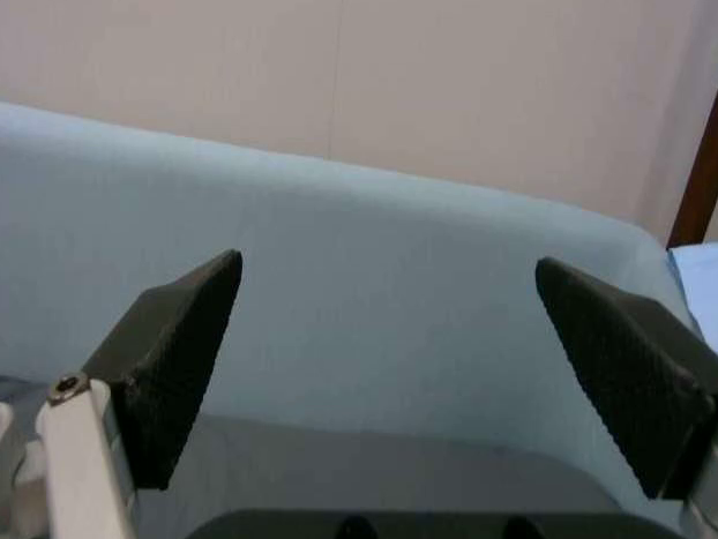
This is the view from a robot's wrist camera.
[request] How far from the camera would you say the spot at 170,255 is?
[reply] 327 mm
[request] Work out which of the spot at 458,279 and the spot at 420,152 is closer to the camera.
[reply] The spot at 458,279
[request] What's the distance to the pale blue sofa backrest at 337,210 from the camera position?
[reply] 329 mm
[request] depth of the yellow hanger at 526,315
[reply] Not in frame
[request] Determine the distance from the plain wall at 453,70 to the spot at 528,290.
[reply] 224 mm
